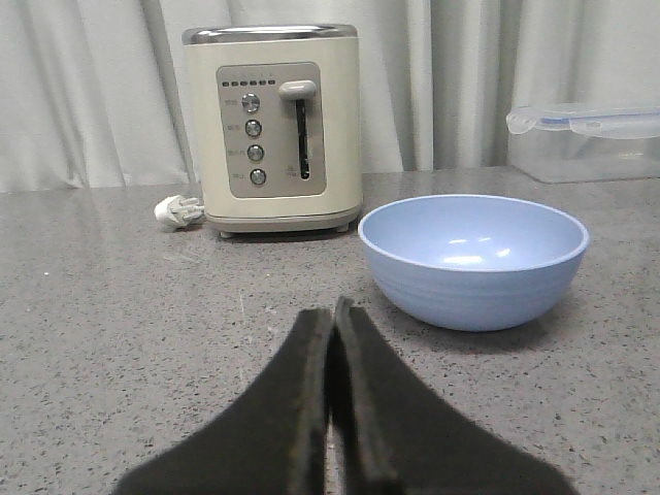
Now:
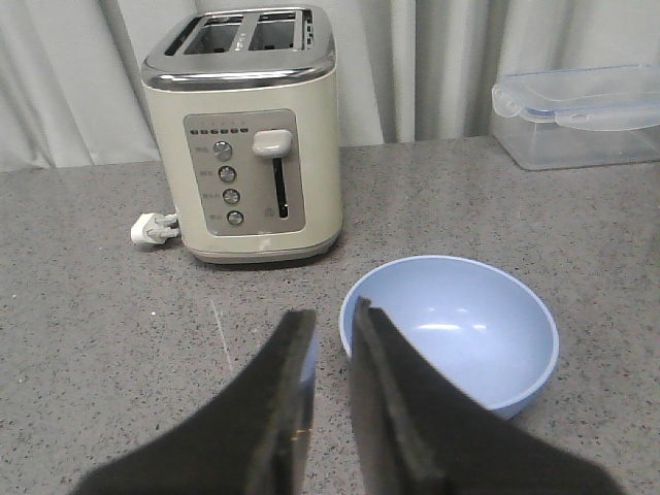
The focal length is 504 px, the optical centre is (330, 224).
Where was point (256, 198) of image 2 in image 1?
[279, 155]
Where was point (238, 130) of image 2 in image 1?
[266, 82]
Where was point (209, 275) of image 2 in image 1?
[228, 246]
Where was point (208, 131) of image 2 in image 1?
[238, 83]
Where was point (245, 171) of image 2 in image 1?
[270, 125]
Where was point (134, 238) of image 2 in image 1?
[158, 215]
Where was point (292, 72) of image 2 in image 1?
[317, 28]
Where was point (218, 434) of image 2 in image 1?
on the gripper
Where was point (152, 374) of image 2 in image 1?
[162, 305]
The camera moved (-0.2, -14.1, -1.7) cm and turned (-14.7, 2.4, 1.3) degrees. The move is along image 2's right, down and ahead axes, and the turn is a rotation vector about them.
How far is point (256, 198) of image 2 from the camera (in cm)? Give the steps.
Match in image 1: (279, 155)
Lens distortion: small
Without the rotation = (279, 155) rotated by (14.7, -2.4, -1.3) degrees = (250, 16)
Disparity in y = 16 - 198 = -182 px
Pixels from centre = 16 - 224 = -208 px
Depth = (focal length * move down - pixels from centre * move ahead) / disparity = (504 * (-14.1) - (-208) * (-1.7)) / (-182) = (-7106.4 - 353.6) / (-182) = -7460 / (-182) = 41.0 cm
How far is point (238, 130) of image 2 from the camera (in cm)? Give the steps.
Match in image 1: (266, 82)
Lens distortion: small
Without the rotation = (266, 82) rotated by (14.7, -2.4, -1.3) degrees = (230, -72)
Disparity in y = -72 - 130 = -202 px
Pixels from centre = -72 - 224 = -296 px
Depth = (focal length * move down - pixels from centre * move ahead) / disparity = (504 * (-14.1) - (-296) * (-1.7)) / (-202) = (-7106.4 - 503.2) / (-202) = -7609.6 / (-202) = 37.7 cm
